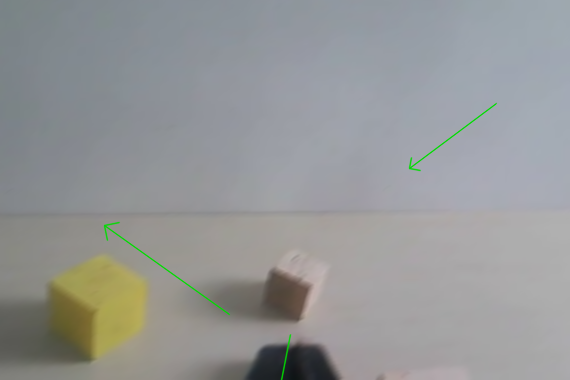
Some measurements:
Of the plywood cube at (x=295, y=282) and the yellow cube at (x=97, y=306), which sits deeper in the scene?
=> The plywood cube.
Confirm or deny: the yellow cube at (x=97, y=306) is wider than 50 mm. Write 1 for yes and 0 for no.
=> 1
